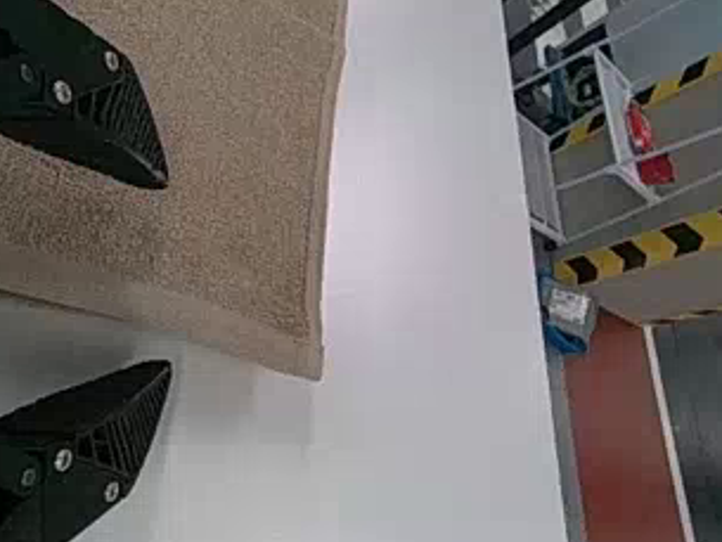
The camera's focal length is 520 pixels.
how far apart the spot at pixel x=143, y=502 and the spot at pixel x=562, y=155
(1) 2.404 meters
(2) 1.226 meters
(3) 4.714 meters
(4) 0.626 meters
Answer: 1
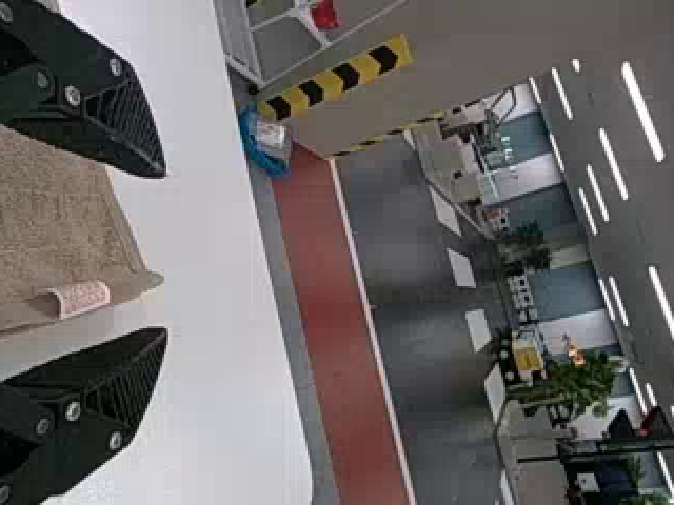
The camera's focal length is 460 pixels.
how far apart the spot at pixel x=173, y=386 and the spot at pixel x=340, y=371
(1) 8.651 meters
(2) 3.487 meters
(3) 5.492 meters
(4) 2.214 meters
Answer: 4
